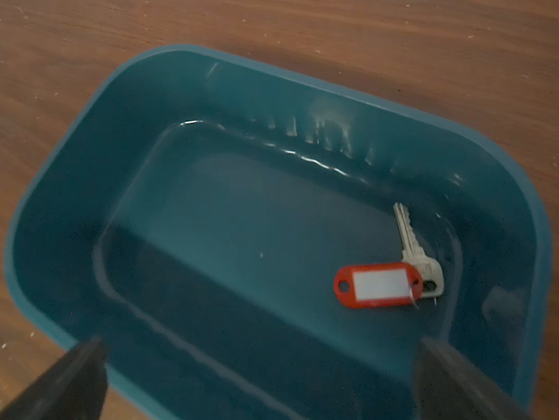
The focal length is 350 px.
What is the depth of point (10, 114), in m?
0.335
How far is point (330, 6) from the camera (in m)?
0.326
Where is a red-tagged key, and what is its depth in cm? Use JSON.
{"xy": [380, 284], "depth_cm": 20.0}
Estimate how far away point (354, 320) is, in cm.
20.1
